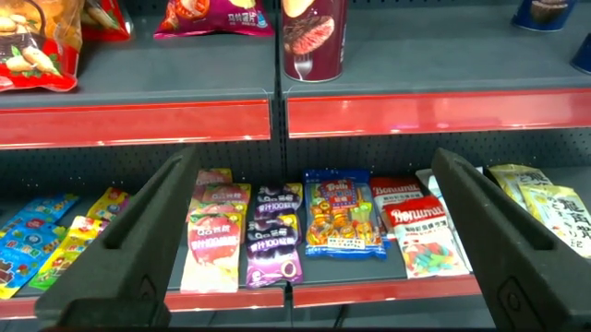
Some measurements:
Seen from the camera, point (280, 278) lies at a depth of 57.1 centimetres.
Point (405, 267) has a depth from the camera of 60.0 centimetres.
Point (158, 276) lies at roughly 8.7 centimetres from the camera.
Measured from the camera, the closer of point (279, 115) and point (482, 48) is point (279, 115).
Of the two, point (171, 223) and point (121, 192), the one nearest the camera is point (171, 223).
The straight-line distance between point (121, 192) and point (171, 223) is 75.5 centimetres.
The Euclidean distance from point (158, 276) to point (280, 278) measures 51.4 centimetres.
